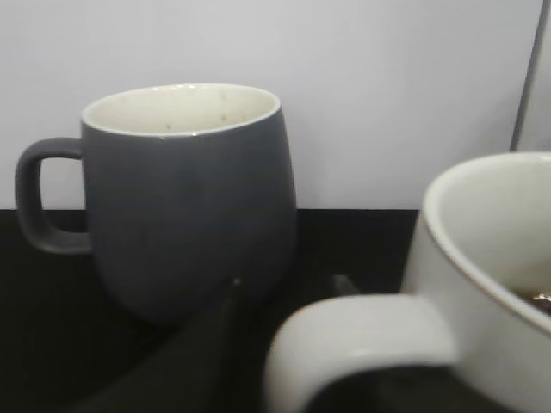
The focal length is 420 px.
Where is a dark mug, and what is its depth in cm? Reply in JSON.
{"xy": [190, 188], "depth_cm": 13.2}
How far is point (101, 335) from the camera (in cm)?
16.0
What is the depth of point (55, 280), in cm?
19.1
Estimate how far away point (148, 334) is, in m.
0.16
